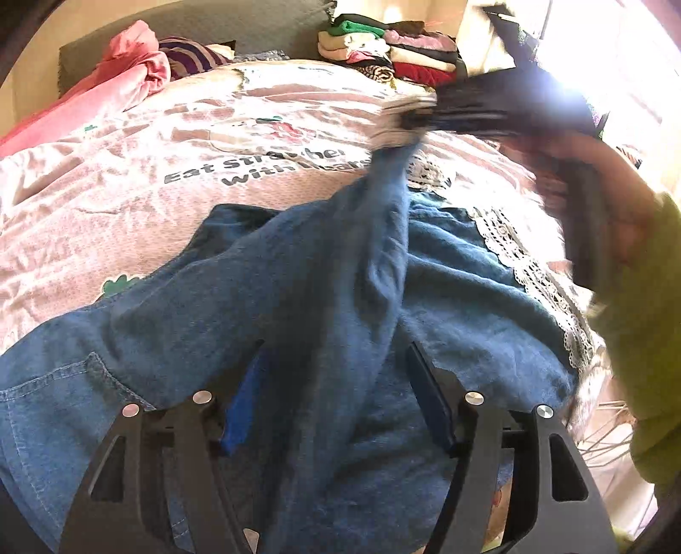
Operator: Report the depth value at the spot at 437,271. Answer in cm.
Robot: 15.9 cm
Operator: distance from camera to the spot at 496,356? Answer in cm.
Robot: 13.9 cm
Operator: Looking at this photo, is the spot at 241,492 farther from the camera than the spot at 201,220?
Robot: no
